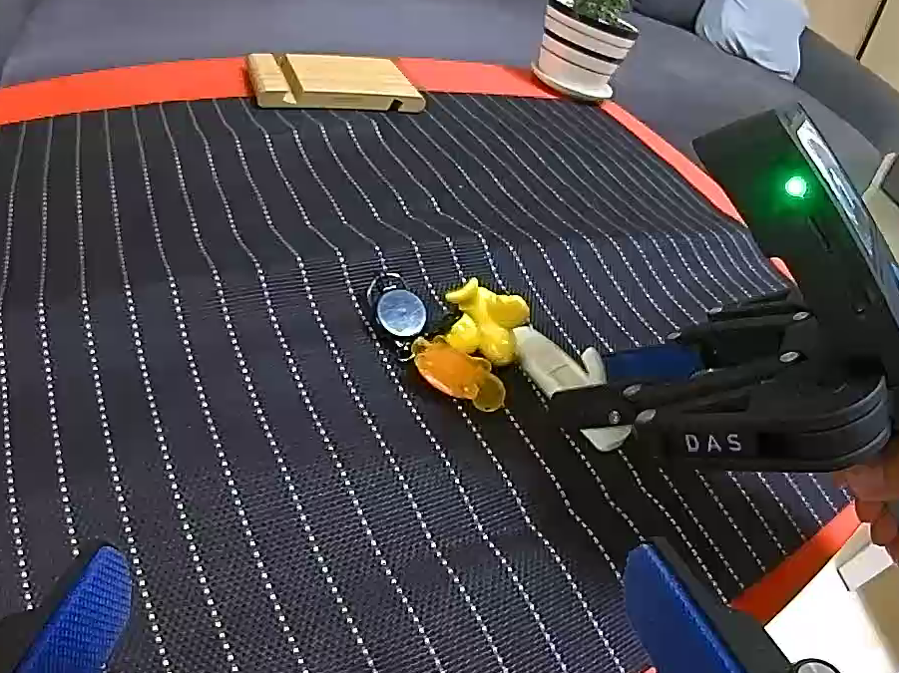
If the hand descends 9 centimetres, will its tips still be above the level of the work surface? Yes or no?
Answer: No
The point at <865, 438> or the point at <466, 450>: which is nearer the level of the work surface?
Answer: The point at <466, 450> is lower.
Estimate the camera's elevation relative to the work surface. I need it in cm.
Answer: It's 19.1 centimetres up.
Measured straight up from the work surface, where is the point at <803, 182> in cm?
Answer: It's 15.0 centimetres up.
